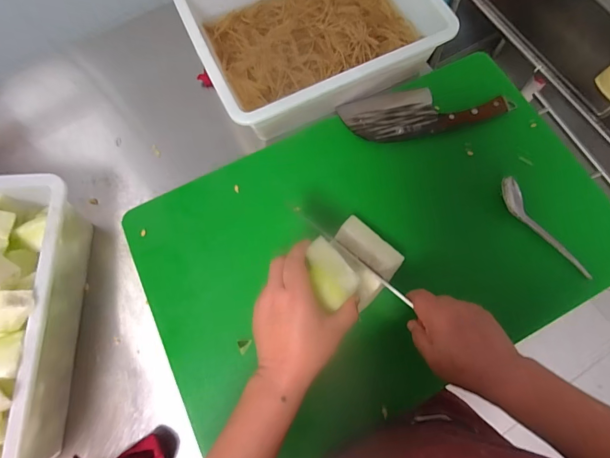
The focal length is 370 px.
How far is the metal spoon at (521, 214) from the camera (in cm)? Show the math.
Edges: (506, 177), (587, 279)
Actual span parallel to the image plane ≈ 18.1 cm
Apparent span = √((587 - 506)² + (279 - 177)²) = 130 px
Depth = focal length · actual span / apparent span = 370 · 18.1 / 130 = 51.5 cm
